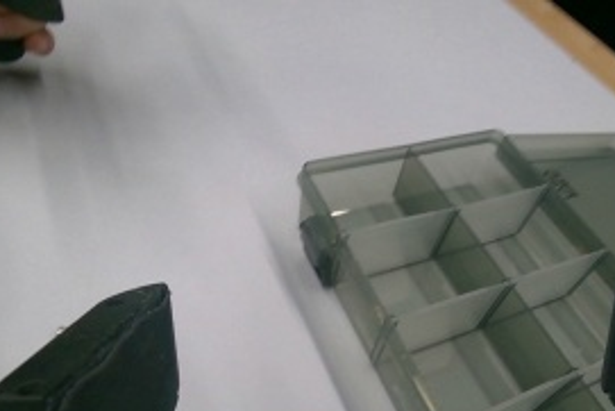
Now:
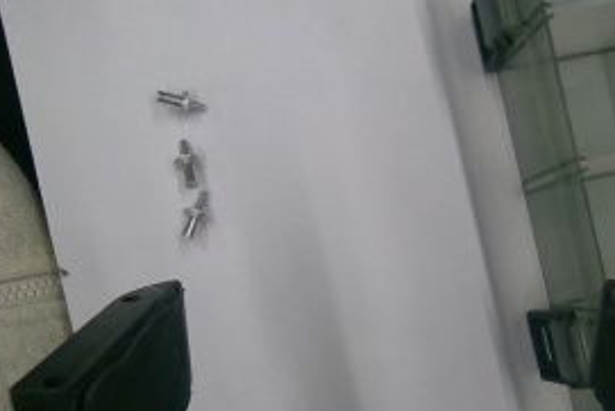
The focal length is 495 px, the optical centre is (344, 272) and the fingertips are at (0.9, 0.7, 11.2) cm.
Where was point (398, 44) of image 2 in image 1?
[254, 278]
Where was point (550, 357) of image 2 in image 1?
out of view
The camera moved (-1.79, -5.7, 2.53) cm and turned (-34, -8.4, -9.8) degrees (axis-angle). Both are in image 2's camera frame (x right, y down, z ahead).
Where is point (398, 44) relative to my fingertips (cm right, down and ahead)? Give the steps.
Same point in image 1: (254, 278)
Lens distortion: small
With the camera's turn undone = (254, 278) rotated by (34, 8.4, 9.8) degrees = (348, -62)
Shift in y = -62 - 44 = -106 px
Pixels from centre = -62 - 272 = -334 px
Depth = (focal length × move down - pixels from centre × move ahead) / shift = (495 × (-5.7) - (-334) × 2.53) / (-106) = (-2821.5 - (-845.02)) / (-106) = -1976.48 / (-106) = 18.6 cm
Right of the camera = (x - centre x) × depth / focal length = (398 - 344) × 18.6 / 495 = 2.0 cm
Down from the camera = (y - centre y) × depth / focal length = (44 - 272) × 18.6 / 495 = -8.6 cm
Offset = (right, down, depth) - fingertips = (2.0, -8.6, 18.6) - (0.9, 0.7, 11.2) = (1.1, -9.3, 7.4) cm
Between the fingers? no
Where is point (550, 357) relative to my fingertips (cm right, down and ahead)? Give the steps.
Same point in image 1: out of view, so can't triangulate
Depth by eye ≈ 17.8 cm
Right of the camera = (x - centre x) × depth / focal length = (550 - 344) × 17.8 / 495 = 7.4 cm
Down from the camera = (y - centre y) × depth / focal length = (357 - 272) × 17.8 / 495 = 3.1 cm
Offset = (right, down, depth) - fingertips = (7.4, 3.1, 17.8) - (0.9, 0.7, 11.2) = (6.5, 2.4, 6.6) cm
Between the fingers? no
